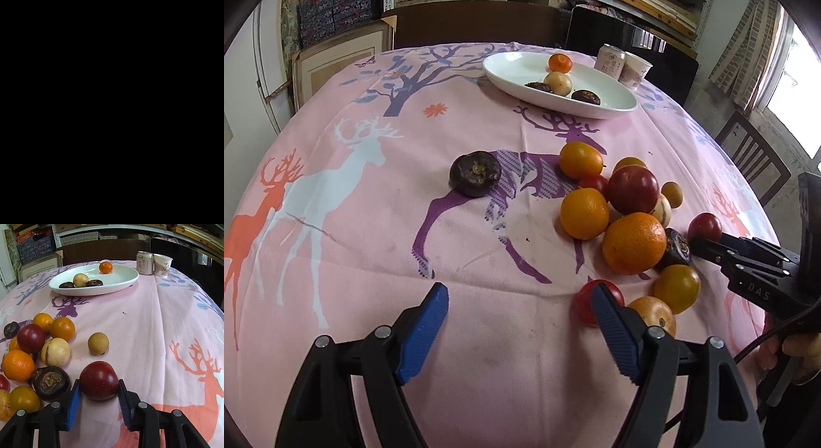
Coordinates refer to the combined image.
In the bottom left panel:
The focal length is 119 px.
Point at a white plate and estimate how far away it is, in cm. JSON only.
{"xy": [118, 279], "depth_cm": 30.5}
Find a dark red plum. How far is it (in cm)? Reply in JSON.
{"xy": [99, 383], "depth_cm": 10.3}
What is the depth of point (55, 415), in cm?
6.9
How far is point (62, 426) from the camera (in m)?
0.063
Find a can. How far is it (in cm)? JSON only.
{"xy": [145, 265], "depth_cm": 31.4}
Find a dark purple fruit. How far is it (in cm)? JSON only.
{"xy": [50, 384], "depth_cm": 11.7}
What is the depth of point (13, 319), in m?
0.249
